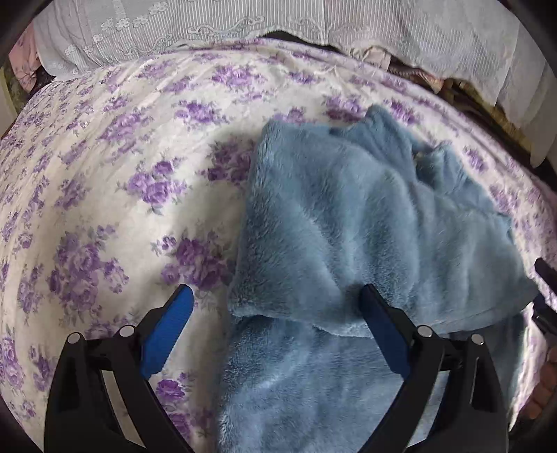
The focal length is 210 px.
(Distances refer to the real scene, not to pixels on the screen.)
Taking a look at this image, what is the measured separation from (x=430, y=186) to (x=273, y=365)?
216mm

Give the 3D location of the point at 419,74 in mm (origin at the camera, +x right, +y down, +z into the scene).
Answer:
(321, -346, 299)

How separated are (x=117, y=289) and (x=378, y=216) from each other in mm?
174

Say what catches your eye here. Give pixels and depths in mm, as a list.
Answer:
- fluffy blue fleece garment [366,223]: 120 mm

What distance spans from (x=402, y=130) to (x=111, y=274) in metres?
0.285

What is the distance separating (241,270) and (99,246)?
10.5 centimetres

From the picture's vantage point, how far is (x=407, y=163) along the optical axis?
0.179m

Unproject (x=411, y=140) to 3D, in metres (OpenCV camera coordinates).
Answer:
(0.156, -0.101, 0.195)

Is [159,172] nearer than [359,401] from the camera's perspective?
No

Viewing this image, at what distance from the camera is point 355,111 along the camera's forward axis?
0.231m

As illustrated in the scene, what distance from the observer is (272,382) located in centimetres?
8.7

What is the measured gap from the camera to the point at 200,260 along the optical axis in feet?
0.432

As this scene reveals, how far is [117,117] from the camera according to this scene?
0.182m

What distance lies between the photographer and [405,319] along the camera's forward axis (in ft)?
0.241

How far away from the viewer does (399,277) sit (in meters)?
0.107

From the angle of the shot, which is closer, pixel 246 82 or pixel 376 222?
pixel 376 222

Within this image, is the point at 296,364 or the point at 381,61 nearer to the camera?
the point at 296,364

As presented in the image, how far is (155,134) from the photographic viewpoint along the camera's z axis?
0.551 feet
